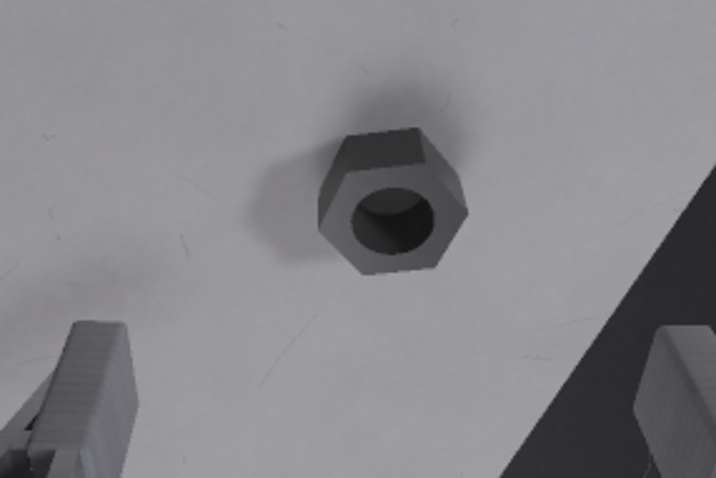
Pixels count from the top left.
Q: What's the lateral misalignment of the nut relative to the jaws, in mm? Tell me briefly.
A: Roughly 9 mm to the right for the nut.
Q: Measured only along the gripper's pointing direction, how far away from the fingertips is the nut, in mm? Tell me briefly.
A: 75 mm forward.
